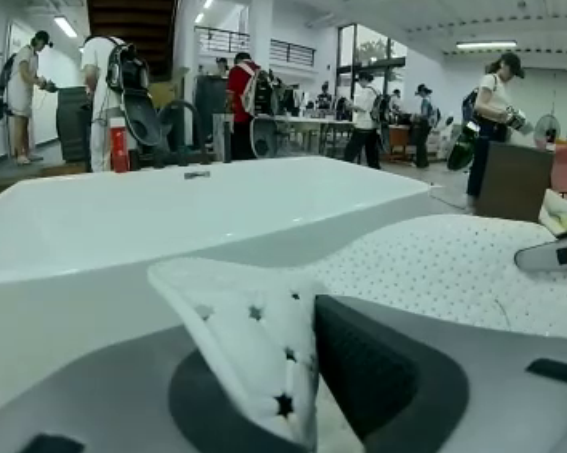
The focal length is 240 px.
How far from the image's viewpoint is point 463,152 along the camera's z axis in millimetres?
1823

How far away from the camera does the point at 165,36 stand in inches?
114.96

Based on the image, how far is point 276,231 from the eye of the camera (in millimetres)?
478

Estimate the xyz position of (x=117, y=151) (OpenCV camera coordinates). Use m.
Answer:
(-0.640, -0.263, 0.803)

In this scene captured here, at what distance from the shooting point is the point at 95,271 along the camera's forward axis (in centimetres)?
33.2

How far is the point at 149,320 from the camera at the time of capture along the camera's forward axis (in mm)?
410

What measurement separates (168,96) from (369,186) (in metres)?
2.44

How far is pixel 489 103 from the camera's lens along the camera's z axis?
1.39m

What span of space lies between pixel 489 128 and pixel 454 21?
3.40 metres

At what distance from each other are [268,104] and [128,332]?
2320 millimetres

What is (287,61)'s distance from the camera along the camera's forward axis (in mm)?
6023

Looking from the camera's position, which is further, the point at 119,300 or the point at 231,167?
the point at 231,167

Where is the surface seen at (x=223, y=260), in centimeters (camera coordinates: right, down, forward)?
(-10.9, 6.2, 44.1)

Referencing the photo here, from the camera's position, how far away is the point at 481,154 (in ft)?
5.14

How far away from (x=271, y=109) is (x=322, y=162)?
1.33m

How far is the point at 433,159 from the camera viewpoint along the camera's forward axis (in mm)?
5244

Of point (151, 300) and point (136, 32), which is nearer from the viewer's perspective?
point (151, 300)

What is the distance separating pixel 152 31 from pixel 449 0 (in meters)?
4.70

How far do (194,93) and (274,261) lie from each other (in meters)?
3.12

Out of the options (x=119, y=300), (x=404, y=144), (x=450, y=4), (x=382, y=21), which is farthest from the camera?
(x=404, y=144)

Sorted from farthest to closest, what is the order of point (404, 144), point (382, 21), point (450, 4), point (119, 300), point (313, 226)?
point (404, 144), point (382, 21), point (450, 4), point (313, 226), point (119, 300)

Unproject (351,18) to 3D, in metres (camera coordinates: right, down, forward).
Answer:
(1.130, -3.544, 3.077)

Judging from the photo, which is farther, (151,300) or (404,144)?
(404,144)
